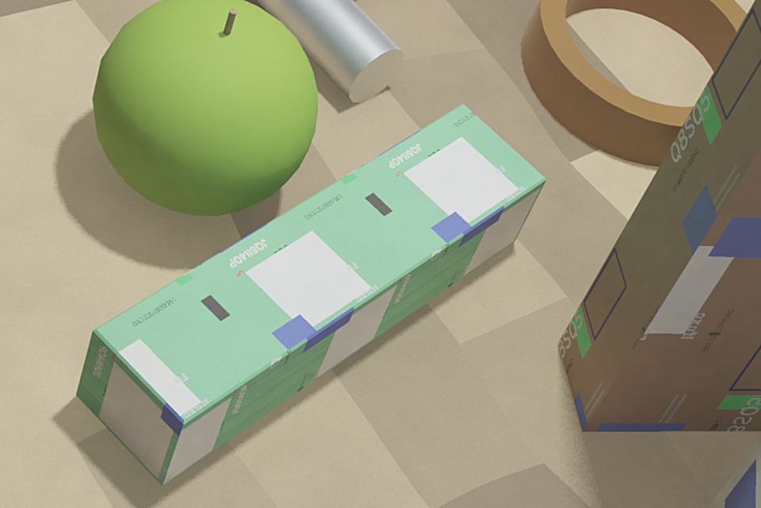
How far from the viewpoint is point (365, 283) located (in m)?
0.636

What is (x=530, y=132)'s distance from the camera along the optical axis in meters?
0.755

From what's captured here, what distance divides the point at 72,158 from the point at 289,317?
0.383 ft

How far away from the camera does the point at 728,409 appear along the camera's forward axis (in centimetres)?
67.5

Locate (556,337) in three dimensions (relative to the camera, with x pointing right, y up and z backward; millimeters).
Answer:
(63, -30, -693)

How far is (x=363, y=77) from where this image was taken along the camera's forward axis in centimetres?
72.5

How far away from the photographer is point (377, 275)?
25.20 inches

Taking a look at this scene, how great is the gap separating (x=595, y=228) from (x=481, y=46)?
0.096 meters

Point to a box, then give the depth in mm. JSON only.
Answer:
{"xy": [304, 292], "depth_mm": 627}

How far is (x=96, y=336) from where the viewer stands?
0.597 m

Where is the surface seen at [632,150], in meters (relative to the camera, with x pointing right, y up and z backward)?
(0.098, 0.040, -0.754)

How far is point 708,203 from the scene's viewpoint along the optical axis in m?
0.586

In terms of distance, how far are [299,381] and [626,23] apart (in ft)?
0.833

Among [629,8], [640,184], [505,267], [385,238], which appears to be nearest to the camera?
[385,238]

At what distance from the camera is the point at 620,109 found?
0.741m

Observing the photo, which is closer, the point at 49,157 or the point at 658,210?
the point at 658,210

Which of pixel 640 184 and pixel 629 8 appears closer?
pixel 640 184

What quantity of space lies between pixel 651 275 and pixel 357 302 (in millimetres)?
95
